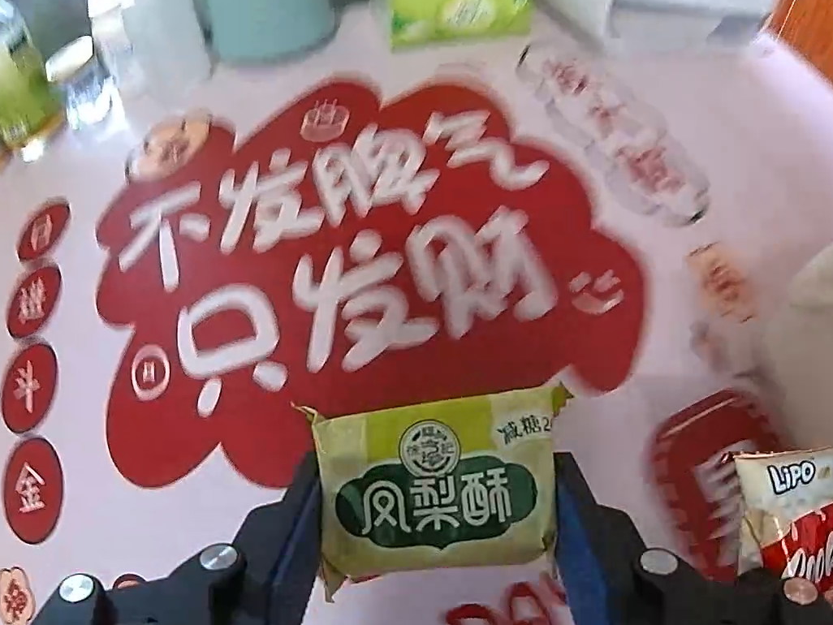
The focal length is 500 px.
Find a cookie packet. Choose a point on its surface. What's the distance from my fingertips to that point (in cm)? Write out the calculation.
Where the fingertips would meet: pixel (430, 469), depth ~ 13.1 cm
Cookie packet: pixel (442, 483), depth ~ 10.3 cm
Forward = object depth - fingertip depth = 10.3 - 13.1 = -2.8 cm
Right of the fingertips ~ 0.2 cm
Down from the fingertips ~ -0.4 cm
Distance = sqrt(forward**2 + right**2 + down**2) = sqrt((-2.8)**2 + 0.2**2 + (-0.4)**2) = 2.8 cm
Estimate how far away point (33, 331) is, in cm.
25.3
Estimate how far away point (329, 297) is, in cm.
26.4
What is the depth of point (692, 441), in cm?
23.0
